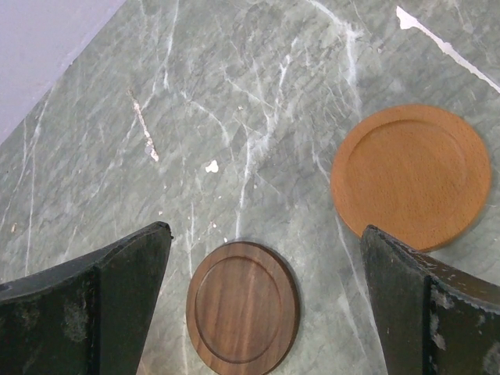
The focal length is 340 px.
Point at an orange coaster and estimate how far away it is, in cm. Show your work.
Location: (412, 173)
Endpoints: (335, 157), (488, 192)
Apparent span = √((488 − 335)² + (192 − 157)²) = 157 px
Actual span ≈ 8.8 cm
Depth = focal length × actual span / apparent span = 340 × 8.8 / 157 = 19.1 cm
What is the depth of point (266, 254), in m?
0.228
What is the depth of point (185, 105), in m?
0.307
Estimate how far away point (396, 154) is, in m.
0.204
